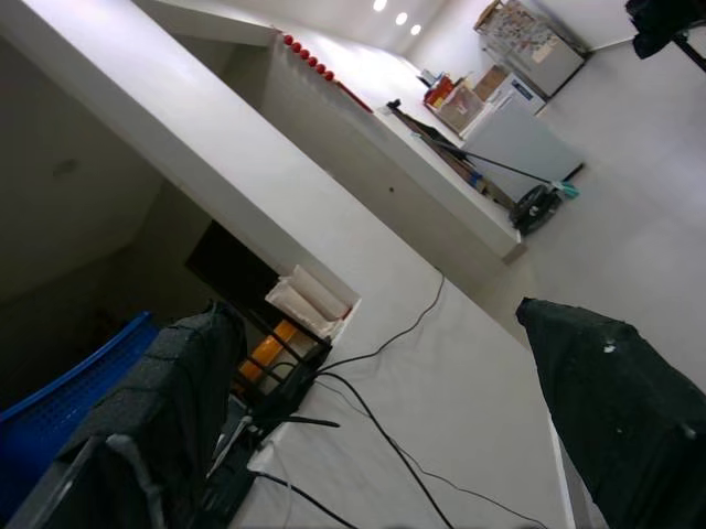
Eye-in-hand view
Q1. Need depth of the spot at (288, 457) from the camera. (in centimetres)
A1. Approximately 70.3 centimetres

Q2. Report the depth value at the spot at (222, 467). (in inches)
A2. Approximately 25.5 inches

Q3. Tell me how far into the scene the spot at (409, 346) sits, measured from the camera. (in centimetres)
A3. Approximately 112.3 centimetres

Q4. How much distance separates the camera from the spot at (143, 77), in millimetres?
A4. Approximately 1101 millimetres

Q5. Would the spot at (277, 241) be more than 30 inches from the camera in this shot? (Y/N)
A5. Y

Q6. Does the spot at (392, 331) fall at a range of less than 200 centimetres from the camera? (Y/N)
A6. Y

